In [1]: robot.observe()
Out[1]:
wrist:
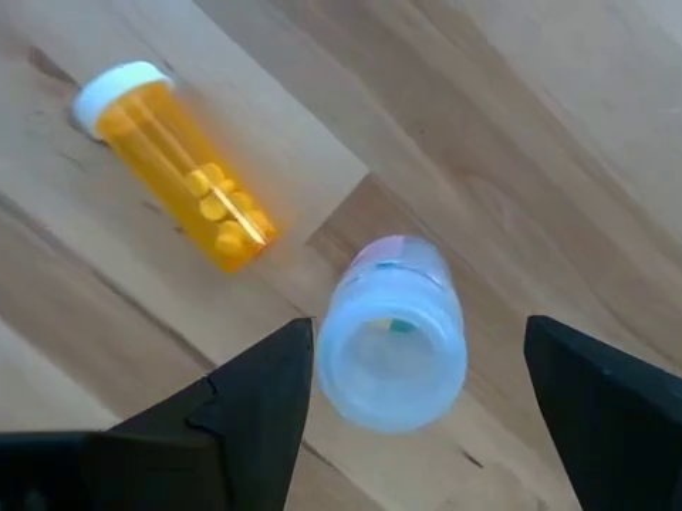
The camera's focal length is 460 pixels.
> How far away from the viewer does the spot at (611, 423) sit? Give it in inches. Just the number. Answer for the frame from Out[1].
2.7
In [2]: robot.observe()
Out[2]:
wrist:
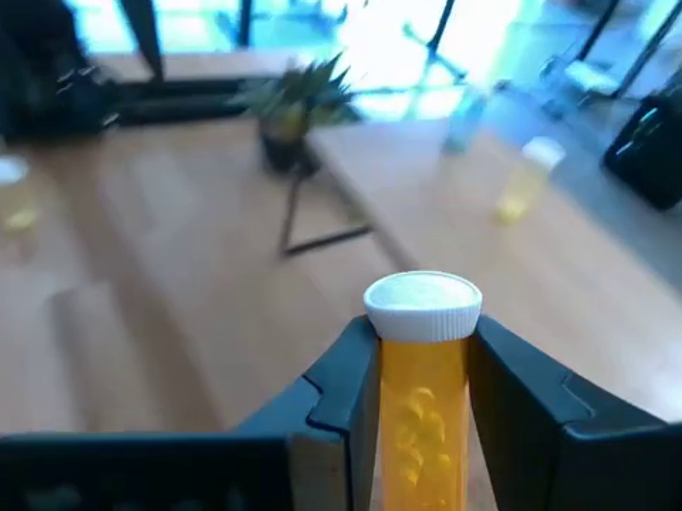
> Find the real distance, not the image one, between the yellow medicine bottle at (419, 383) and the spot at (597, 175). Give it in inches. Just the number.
115.7
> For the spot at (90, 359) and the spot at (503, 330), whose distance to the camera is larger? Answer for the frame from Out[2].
spot at (90, 359)
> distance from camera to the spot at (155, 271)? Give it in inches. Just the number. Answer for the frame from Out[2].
17.3
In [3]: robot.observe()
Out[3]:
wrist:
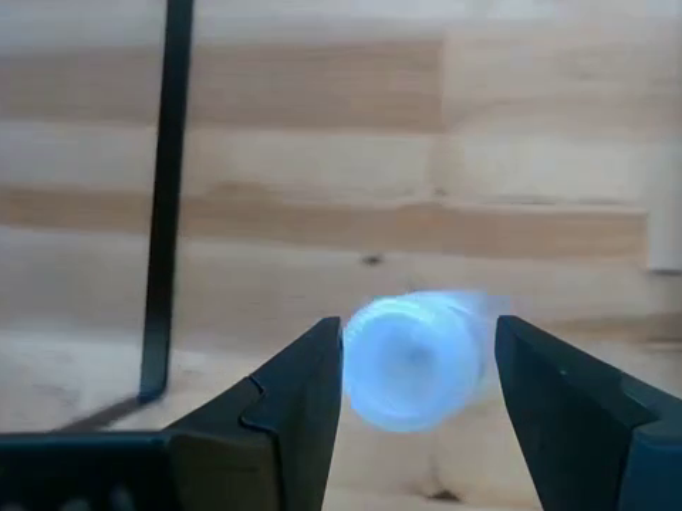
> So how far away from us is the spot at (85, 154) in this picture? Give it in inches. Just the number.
7.9
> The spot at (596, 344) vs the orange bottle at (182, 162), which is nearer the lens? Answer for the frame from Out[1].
spot at (596, 344)
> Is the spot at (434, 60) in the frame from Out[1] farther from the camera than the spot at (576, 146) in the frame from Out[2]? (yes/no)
No.
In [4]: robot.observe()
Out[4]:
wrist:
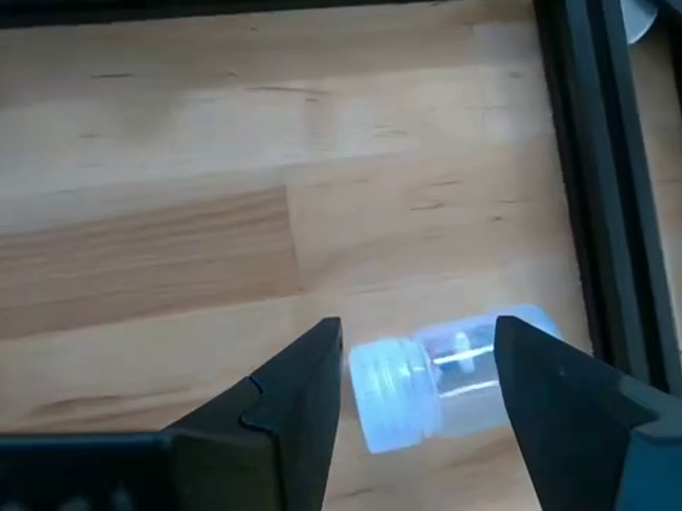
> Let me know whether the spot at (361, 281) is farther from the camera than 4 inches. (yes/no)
Yes.
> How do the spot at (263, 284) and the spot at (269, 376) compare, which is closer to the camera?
spot at (269, 376)
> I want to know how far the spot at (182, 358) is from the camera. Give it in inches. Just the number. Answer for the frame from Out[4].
6.2
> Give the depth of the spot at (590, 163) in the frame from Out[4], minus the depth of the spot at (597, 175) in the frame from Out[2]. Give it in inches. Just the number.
-95.4
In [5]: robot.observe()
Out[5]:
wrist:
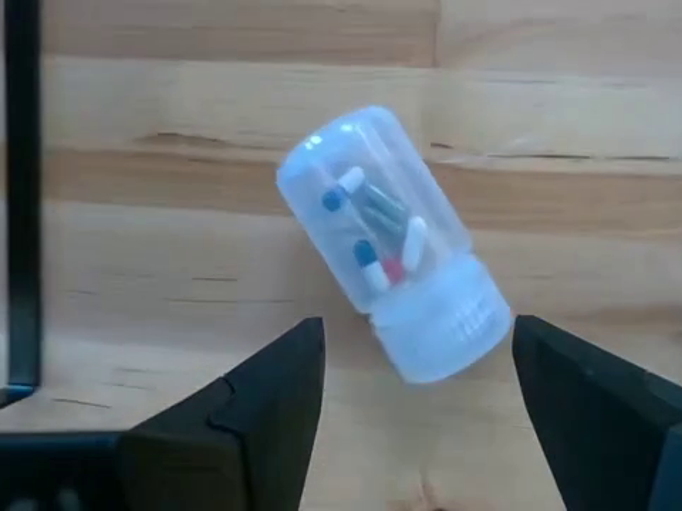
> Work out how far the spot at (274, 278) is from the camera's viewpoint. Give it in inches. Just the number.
5.7
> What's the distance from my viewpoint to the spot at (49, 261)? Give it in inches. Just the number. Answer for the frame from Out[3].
7.9
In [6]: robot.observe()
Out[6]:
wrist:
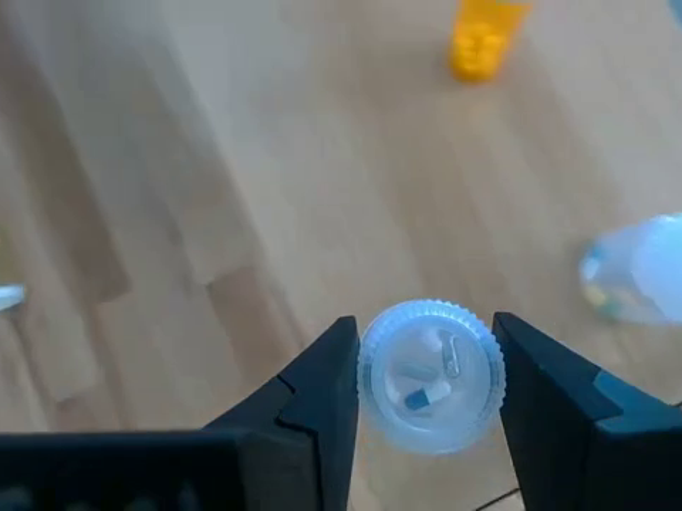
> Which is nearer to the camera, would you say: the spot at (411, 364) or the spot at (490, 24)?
spot at (411, 364)
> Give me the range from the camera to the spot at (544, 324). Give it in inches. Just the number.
6.9
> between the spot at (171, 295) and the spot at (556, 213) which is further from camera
spot at (171, 295)
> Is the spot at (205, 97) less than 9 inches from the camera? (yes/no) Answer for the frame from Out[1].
Yes.
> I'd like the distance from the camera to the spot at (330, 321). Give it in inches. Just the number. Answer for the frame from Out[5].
5.6
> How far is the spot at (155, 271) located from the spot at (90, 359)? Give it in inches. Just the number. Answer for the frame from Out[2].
3.8
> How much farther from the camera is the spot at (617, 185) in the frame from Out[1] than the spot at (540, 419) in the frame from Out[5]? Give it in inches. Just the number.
1.9
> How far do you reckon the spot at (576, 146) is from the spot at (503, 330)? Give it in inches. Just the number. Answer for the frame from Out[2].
122.2
